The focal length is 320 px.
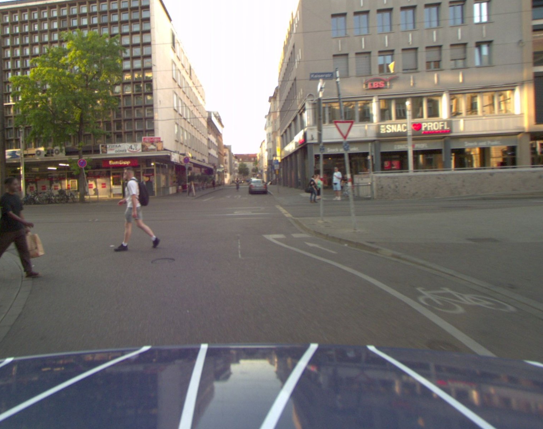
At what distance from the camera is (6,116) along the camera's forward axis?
79.4 feet

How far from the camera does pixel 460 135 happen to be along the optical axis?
2723 cm

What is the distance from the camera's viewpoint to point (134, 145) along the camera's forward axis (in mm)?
23836

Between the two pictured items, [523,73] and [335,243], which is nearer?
[335,243]

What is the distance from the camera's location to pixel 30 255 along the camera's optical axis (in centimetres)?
486

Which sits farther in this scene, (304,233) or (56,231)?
(56,231)

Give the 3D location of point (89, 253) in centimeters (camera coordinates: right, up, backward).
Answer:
(-431, -95, -708)

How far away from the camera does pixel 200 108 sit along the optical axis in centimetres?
4687

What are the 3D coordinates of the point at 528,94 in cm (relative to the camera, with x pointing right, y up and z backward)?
(1769, 867, -2669)

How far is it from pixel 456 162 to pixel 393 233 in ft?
85.3

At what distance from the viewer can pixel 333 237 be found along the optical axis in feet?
27.3

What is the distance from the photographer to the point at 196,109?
43.8 metres

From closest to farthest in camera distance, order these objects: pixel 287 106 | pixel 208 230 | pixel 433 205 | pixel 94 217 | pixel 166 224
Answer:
pixel 208 230 → pixel 166 224 → pixel 94 217 → pixel 433 205 → pixel 287 106

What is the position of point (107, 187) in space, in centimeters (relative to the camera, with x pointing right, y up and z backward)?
(-1450, 224, -2607)

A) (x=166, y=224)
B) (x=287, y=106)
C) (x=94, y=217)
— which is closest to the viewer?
(x=166, y=224)

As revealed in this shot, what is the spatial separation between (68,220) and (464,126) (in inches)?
1085

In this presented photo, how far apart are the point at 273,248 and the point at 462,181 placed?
15.8 metres

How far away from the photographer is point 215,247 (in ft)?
24.9

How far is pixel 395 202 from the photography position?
62.4 ft

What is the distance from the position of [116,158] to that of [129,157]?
1.05 metres

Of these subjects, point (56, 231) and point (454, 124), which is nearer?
point (56, 231)

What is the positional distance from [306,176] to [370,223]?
2047cm

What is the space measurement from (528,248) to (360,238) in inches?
116
